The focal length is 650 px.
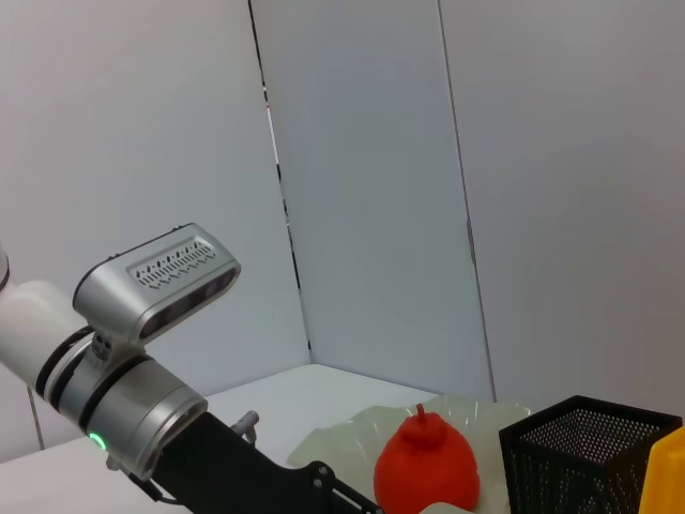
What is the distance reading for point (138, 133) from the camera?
0.895m

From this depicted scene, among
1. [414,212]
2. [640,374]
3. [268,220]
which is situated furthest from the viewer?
[268,220]

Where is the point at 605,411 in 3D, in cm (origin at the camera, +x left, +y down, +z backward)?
(-15.7, 9.4, -40.1)

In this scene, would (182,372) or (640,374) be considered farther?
(182,372)

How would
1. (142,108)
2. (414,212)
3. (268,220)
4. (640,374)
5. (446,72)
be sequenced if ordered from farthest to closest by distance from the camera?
(268,220) > (142,108) > (414,212) > (446,72) > (640,374)

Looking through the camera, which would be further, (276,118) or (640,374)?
(276,118)

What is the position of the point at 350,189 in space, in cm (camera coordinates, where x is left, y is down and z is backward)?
(-0.1, -9.3, -85.9)

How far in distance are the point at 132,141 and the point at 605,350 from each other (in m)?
0.654

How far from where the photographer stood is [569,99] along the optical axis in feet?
1.840

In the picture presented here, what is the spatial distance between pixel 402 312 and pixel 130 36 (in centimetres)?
52.1

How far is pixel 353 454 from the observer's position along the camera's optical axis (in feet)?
1.883

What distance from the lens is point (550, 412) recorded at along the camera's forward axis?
0.406 meters

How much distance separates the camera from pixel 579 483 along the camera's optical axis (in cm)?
33.7

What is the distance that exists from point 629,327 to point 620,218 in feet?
0.311

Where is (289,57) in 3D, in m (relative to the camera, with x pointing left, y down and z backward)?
(0.084, -0.281, -0.908)

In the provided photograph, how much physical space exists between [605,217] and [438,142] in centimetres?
21.1

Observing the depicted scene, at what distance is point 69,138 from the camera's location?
84.9 cm

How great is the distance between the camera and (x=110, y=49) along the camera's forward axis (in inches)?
34.34

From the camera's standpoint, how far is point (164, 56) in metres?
0.910

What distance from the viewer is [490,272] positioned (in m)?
0.682

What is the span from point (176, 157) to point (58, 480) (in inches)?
17.42

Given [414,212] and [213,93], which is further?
[213,93]

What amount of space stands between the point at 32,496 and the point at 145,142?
464mm
